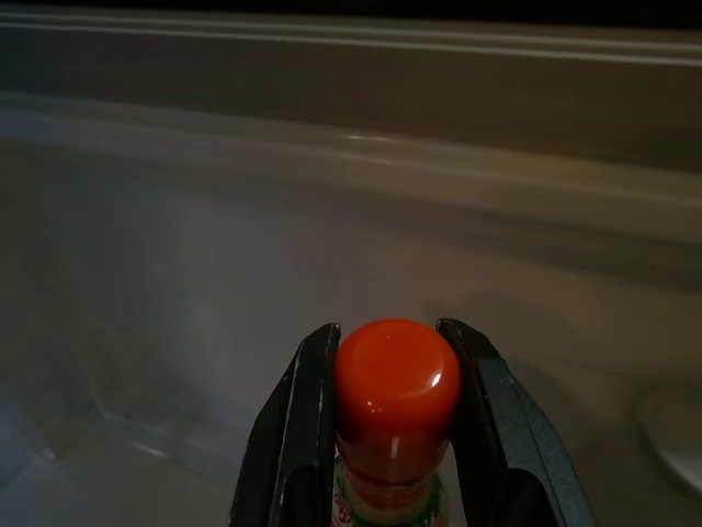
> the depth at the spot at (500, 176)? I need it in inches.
5.3 in
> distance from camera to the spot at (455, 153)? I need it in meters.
0.138 m
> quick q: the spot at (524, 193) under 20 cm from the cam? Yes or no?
Yes
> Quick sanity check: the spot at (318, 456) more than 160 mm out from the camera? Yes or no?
No
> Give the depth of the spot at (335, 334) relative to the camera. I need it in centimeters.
9.6 cm
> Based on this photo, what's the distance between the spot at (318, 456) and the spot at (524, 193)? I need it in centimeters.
10.1 cm
